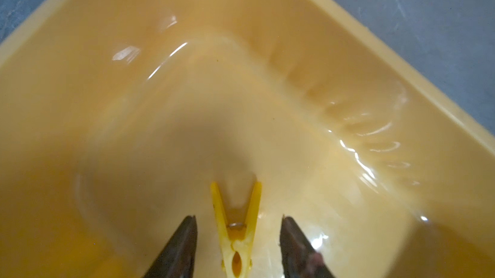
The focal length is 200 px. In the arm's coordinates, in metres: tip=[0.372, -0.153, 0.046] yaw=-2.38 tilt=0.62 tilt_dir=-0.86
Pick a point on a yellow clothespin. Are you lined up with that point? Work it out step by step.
Yellow clothespin: pixel (236, 245)
Going straight down, the gripper lands at: (241, 206)
Offset right in the image ≈ -0.002 m
Offset up in the image ≈ -0.015 m
Image right, in the arm's axes = (cos(yaw), sin(yaw)) = (cos(-2.38), sin(-2.38)) = (-0.724, -0.690)
Image up, in the arm's axes = (-sin(yaw), cos(yaw)) = (0.690, -0.724)
Move = offset right * image right + offset up * image up = -0.002 * (-0.724, -0.690) + (-0.015) * (0.690, -0.724) = (-0.009, 0.012) m
Target = tip + move = (0.372, -0.153) + (-0.009, 0.012) = (0.363, -0.141) m
Length of the move = sqrt((-0.009)^2 + 0.012^2) = 0.015 m
Lined up (within 0.02 m)? 0.015 < 0.02, so yes
